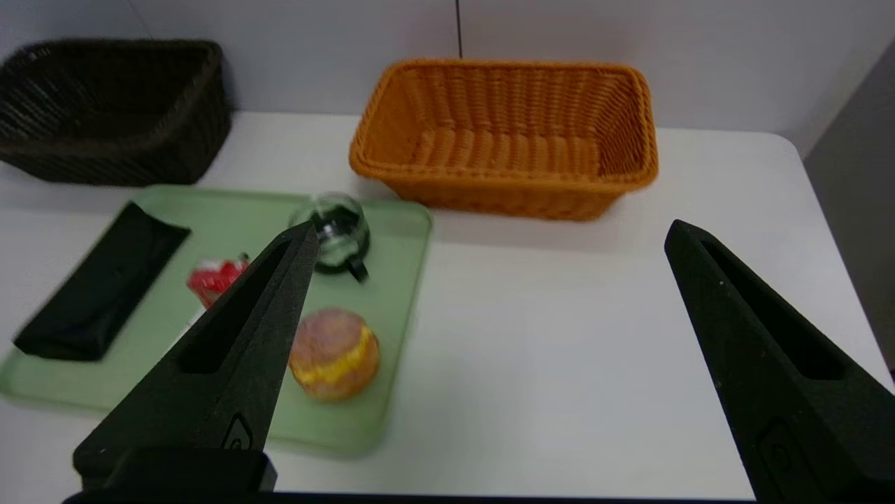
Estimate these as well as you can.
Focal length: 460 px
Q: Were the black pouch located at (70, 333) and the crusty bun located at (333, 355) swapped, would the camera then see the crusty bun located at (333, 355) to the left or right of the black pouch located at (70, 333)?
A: left
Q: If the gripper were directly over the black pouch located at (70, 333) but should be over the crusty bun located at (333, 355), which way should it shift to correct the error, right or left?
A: right
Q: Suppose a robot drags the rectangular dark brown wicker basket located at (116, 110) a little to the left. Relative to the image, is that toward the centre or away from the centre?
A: away from the centre
